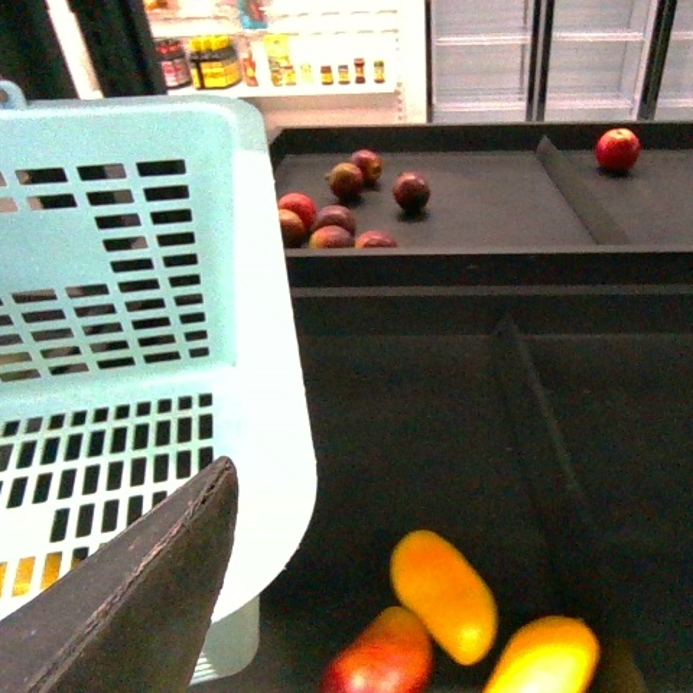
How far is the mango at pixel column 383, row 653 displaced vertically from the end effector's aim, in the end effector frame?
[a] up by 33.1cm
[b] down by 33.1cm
b
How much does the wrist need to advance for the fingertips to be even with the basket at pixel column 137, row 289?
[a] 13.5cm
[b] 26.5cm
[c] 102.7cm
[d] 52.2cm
b
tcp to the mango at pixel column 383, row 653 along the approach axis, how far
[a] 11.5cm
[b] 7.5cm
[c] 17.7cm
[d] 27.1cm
c
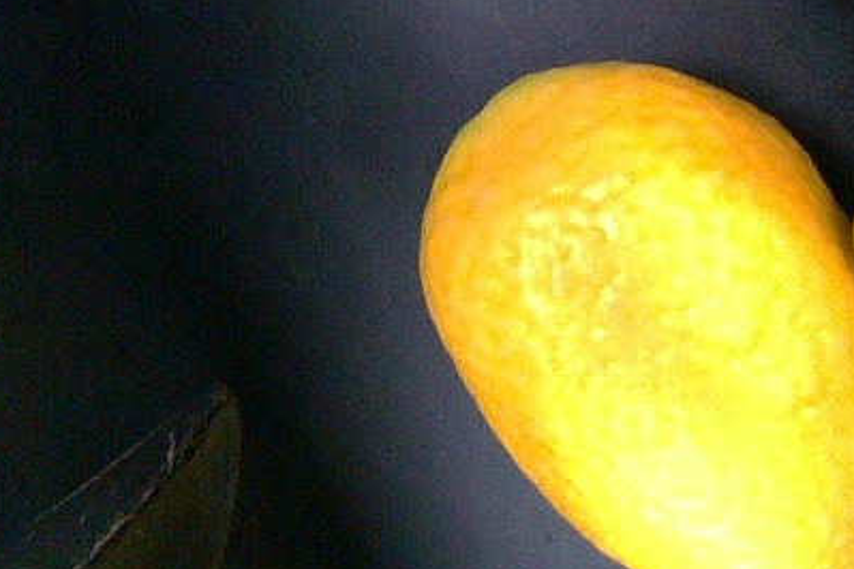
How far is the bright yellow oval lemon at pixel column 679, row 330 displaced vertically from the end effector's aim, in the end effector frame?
up by 1.2cm
